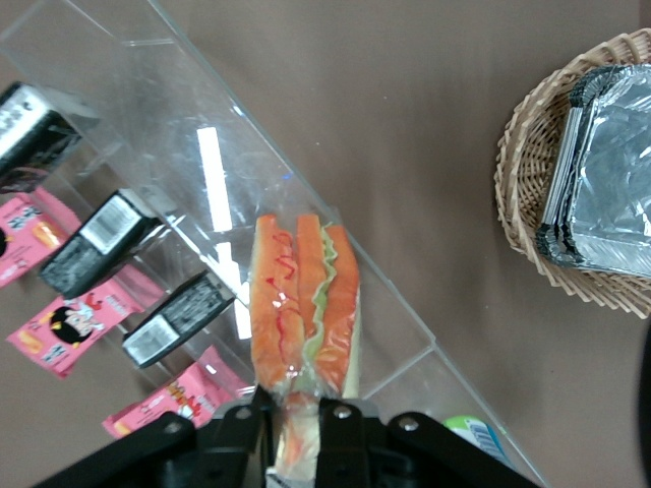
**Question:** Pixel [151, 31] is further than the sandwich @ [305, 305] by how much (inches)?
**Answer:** That's about 2.5 in.

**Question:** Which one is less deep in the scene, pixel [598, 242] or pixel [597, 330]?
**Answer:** The nearer one is pixel [598, 242].

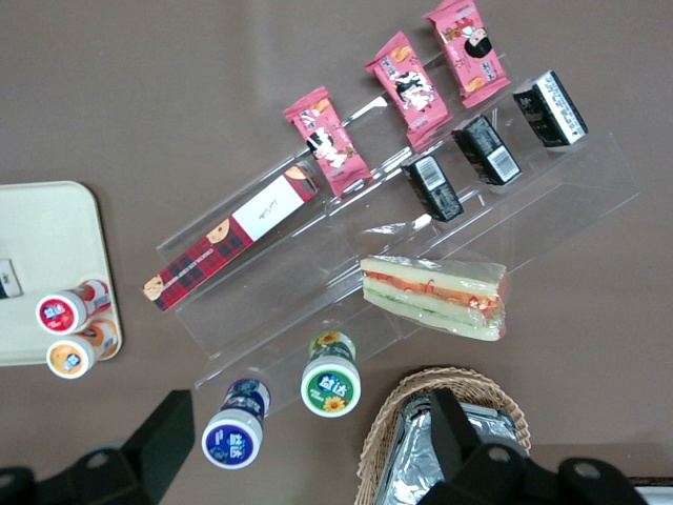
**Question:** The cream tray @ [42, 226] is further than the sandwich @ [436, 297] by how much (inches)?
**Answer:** That's about 8.4 in.

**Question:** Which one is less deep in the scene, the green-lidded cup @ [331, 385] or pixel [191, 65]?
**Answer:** The nearer one is the green-lidded cup @ [331, 385].

